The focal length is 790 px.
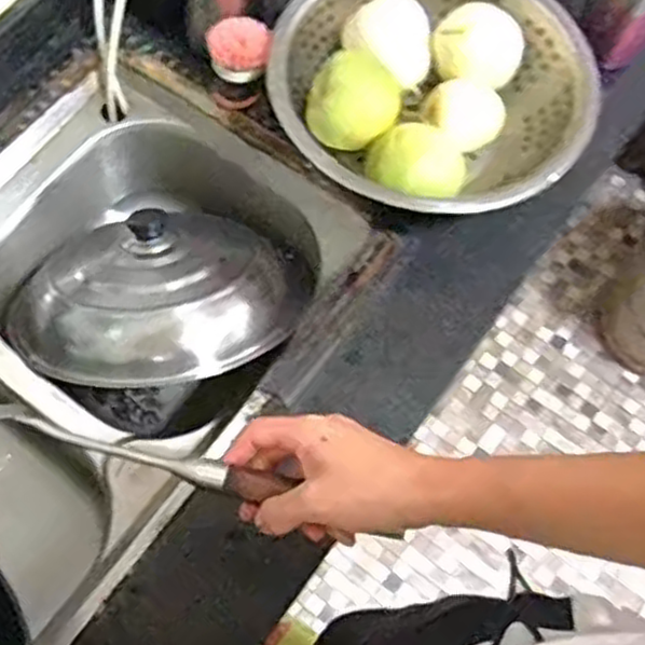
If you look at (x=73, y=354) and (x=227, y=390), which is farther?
(x=227, y=390)

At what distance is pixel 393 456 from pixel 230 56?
1.563 ft

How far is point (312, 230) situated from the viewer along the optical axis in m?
0.83

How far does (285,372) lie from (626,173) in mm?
1259

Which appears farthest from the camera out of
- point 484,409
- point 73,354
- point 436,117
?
point 484,409

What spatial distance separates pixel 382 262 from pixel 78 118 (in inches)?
13.94

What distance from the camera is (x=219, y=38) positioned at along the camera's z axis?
785 millimetres

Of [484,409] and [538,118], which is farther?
[484,409]

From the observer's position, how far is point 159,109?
84.9cm

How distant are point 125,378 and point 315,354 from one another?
0.18 m

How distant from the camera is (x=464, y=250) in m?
0.82

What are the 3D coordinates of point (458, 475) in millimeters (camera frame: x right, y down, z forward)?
(72, 84, 444)

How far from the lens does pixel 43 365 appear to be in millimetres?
735

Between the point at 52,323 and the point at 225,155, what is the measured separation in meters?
0.26

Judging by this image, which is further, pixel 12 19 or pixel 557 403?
pixel 557 403

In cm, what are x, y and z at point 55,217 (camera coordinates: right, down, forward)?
(-29.8, -11.7, 84.8)

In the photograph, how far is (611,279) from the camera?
1.65 meters

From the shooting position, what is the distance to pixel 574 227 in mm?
1770

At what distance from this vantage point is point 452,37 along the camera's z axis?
804mm

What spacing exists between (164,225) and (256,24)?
0.717 ft

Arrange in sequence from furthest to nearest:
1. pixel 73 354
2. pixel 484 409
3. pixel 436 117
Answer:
pixel 484 409 > pixel 436 117 > pixel 73 354

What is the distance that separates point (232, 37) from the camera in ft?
2.59

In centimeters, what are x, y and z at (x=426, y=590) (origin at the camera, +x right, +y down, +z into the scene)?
(17.3, 46.6, 138.8)
